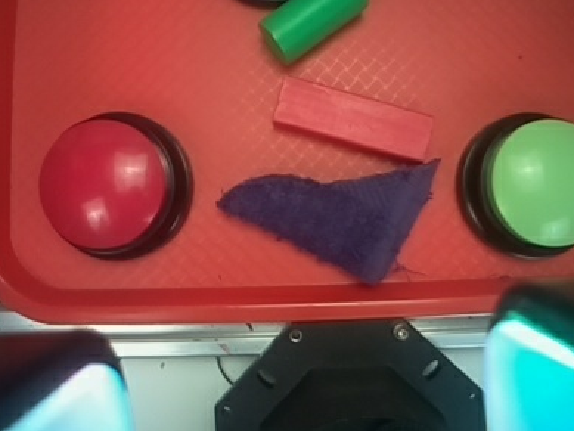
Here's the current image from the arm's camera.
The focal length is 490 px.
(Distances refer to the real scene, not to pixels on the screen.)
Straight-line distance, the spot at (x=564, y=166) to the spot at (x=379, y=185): 10.0 cm.
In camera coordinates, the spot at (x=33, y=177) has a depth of 29.2 cm.
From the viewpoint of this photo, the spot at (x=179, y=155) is 27.6 cm away.
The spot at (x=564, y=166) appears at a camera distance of 25.2 cm.
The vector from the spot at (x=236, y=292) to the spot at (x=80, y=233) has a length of 9.0 cm.
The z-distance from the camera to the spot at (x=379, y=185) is 27.4 cm.
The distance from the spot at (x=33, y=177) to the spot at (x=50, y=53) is 7.6 cm.
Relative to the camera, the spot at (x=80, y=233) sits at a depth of 25.7 cm.
